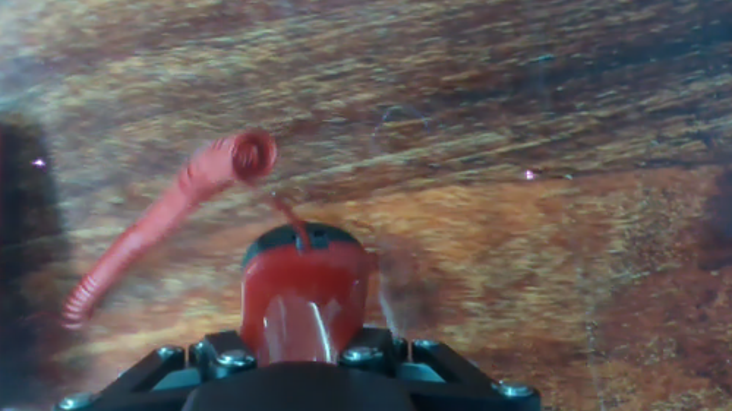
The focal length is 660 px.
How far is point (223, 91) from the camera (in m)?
0.361
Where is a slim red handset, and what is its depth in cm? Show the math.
Position in the image: (234, 161)
Endpoints: (70, 295), (268, 134)
Size in pixels = sqrt((268 - 70)**2 + (295 - 134)**2) = 255 px
Real size ~ 15.0 cm
Depth = focal length * real size / size in pixels = 660 * 15.0 / 255 = 38.8 cm
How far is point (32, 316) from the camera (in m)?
0.390
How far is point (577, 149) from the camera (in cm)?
34.3
